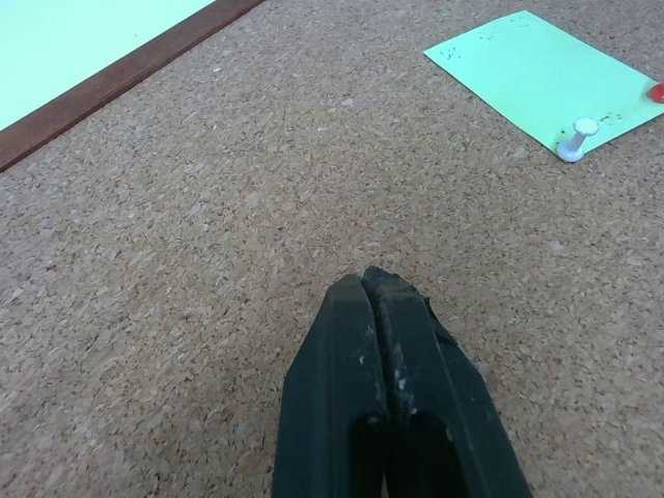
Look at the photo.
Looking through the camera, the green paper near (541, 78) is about 151mm away.
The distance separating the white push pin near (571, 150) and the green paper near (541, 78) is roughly 42mm.
